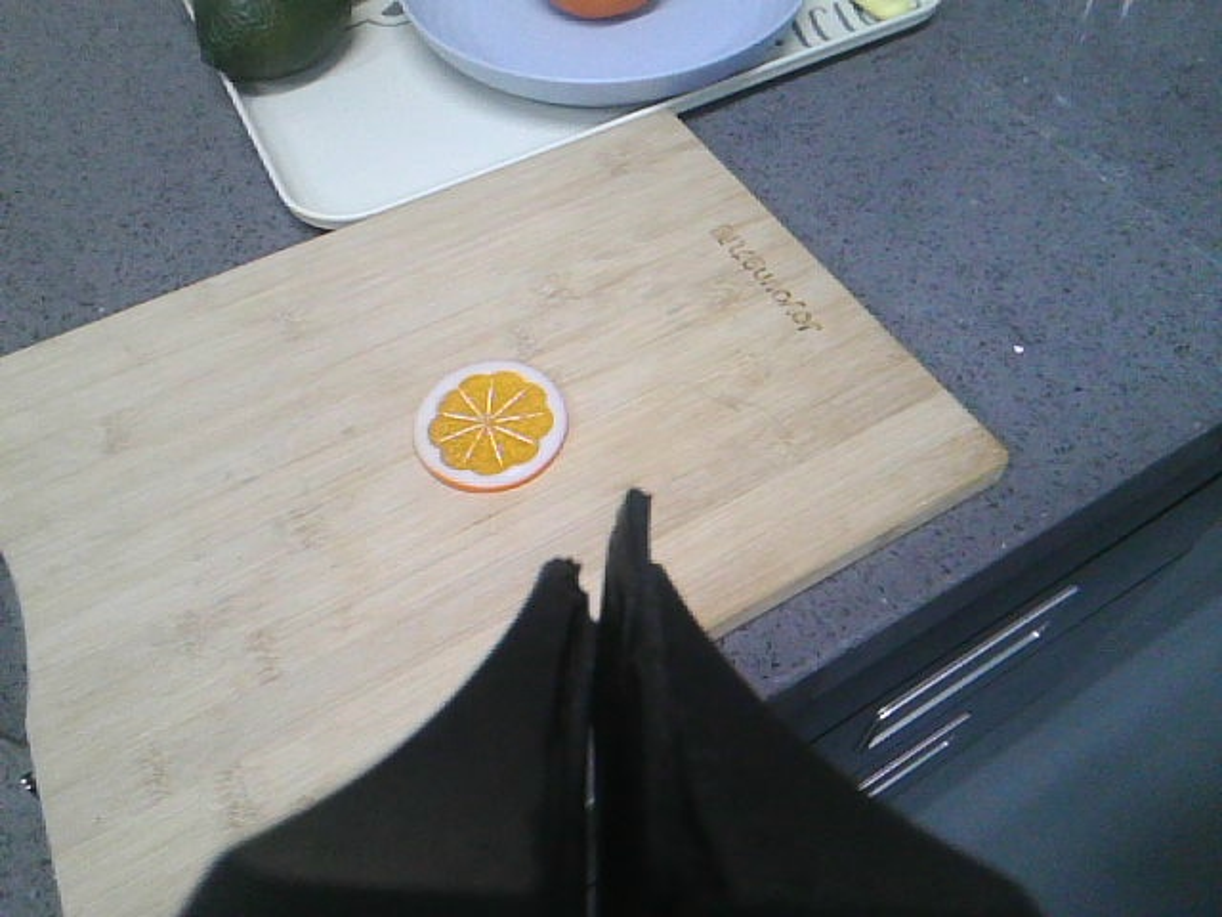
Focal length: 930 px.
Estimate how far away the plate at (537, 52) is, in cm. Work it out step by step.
True span ~ 16.5 cm
Edges: (440, 53), (766, 53)
Span in the image = 766 - 440 = 326 px
Depth = focal length * true span / span in the image = 930 * 16.5 / 326 = 47.1 cm
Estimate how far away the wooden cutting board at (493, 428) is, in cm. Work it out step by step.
True span ~ 32.2 cm
Edges: (29, 666), (816, 263)
Span in the image = sqrt((816 - 29)**2 + (666 - 263)**2) = 884 px
Depth = focal length * true span / span in the image = 930 * 32.2 / 884 = 33.9 cm
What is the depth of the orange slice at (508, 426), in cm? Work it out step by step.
True span ~ 5.6 cm
Edges: (417, 426), (566, 426)
Span in the image = 566 - 417 = 149 px
Depth = focal length * true span / span in the image = 930 * 5.6 / 149 = 35.0 cm
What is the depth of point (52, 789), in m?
0.279
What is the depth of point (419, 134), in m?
0.474
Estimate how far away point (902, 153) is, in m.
0.450
